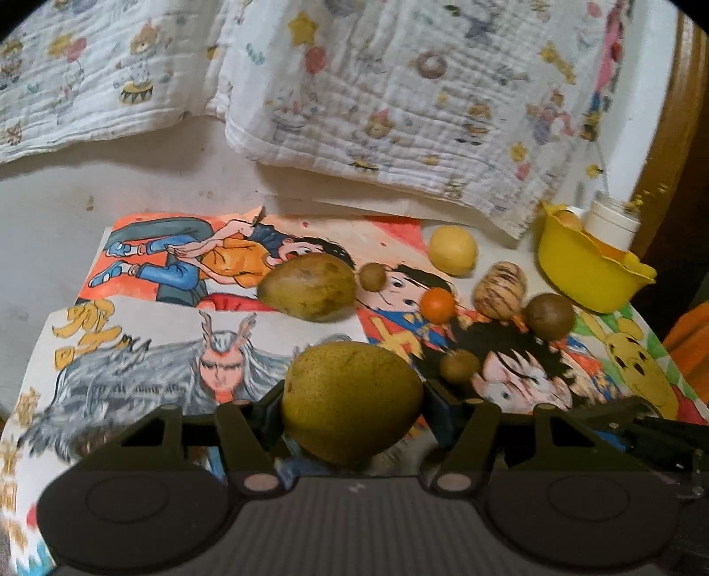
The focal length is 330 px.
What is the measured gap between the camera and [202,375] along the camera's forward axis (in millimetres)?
188

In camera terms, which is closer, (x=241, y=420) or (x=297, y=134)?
(x=241, y=420)

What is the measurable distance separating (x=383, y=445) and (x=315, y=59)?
282 millimetres

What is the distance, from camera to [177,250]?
0.273 metres

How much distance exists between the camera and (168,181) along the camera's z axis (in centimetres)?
29.3

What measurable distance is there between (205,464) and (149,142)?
308 mm

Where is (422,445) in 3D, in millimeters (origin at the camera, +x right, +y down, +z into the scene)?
(38, 81, 179)

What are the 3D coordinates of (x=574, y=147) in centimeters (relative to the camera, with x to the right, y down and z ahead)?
(33.9, -25.1, 38.6)

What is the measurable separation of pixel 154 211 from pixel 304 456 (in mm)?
309

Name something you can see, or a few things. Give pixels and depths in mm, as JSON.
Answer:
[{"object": "yellow fruit", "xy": [452, 250], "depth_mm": 350}, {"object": "brown fruit", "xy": [372, 276], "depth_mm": 301}, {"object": "cartoon posters", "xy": [146, 354], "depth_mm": 180}, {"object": "yellow bowl", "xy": [584, 270], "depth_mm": 360}, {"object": "big green-yellow mango", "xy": [352, 401], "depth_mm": 114}, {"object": "striped melon", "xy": [500, 290], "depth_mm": 294}]

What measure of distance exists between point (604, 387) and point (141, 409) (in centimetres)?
40.0

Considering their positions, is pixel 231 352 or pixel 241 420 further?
pixel 231 352

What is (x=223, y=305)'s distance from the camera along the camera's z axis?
0.245 metres

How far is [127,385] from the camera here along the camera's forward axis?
6.14 inches

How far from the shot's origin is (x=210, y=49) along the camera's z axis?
0.208 meters

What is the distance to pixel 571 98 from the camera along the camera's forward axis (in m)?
0.300

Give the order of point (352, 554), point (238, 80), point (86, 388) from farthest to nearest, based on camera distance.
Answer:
point (238, 80), point (86, 388), point (352, 554)

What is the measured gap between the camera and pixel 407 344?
0.262m
